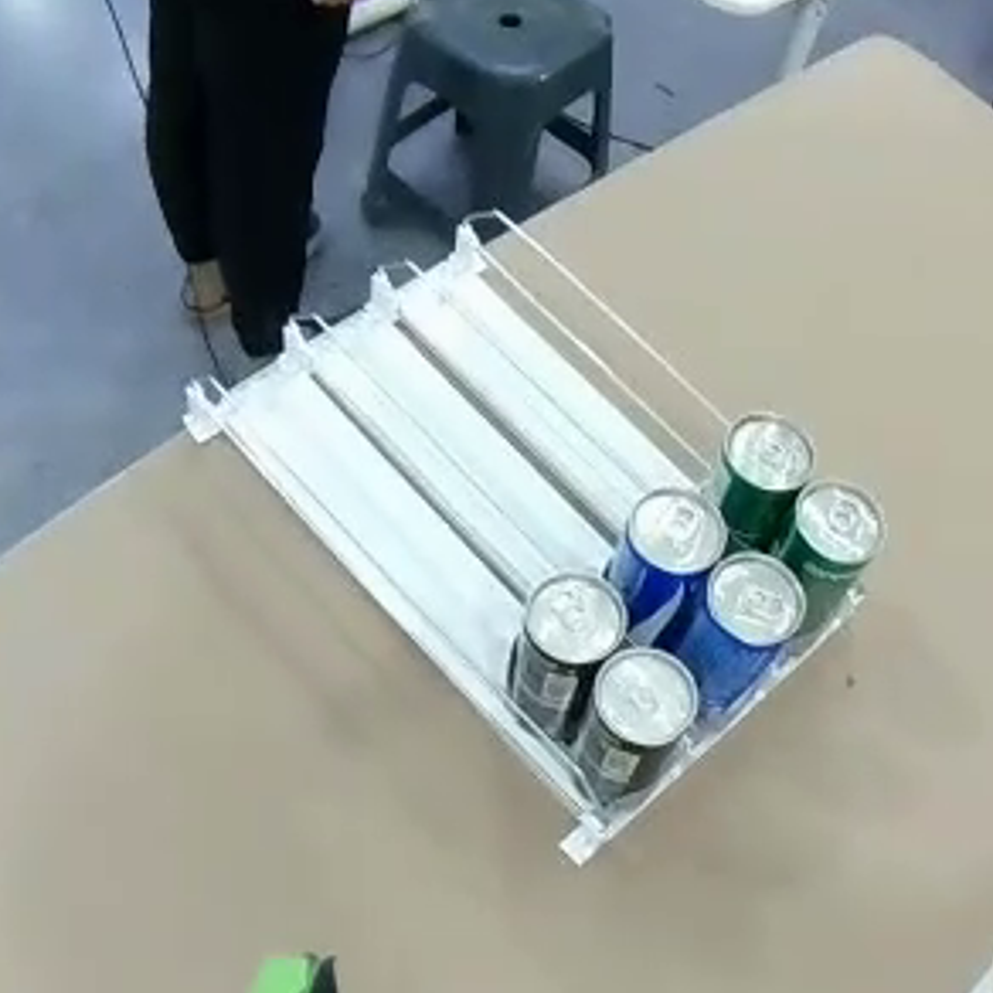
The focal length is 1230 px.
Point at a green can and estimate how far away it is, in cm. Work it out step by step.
Location: (838, 528)
Endpoints: (786, 538), (859, 575)
Apparent size = sqrt((859 - 786)^2 + (575 - 538)^2) = 82 px
True size: about 4.3 cm
Distance from the camera = focal length * true size / apparent size = 1230 * 4.3 / 82 = 64.5 cm
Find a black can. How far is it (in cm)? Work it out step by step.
Location: (573, 613)
Endpoints: (520, 627), (597, 670)
Apparent size = sqrt((597 - 520)^2 + (670 - 627)^2) = 88 px
True size: about 4.4 cm
Distance from the camera = focal length * true size / apparent size = 1230 * 4.4 / 88 = 61.5 cm
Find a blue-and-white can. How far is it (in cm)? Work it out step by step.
Location: (671, 545)
Endpoints: (618, 543), (699, 587)
Apparent size = sqrt((699 - 618)^2 + (587 - 543)^2) = 92 px
True size: about 4.7 cm
Distance from the camera = focal length * true size / apparent size = 1230 * 4.7 / 92 = 62.8 cm
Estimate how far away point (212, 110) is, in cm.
129.8
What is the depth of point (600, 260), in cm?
88.1
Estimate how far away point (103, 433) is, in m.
1.697
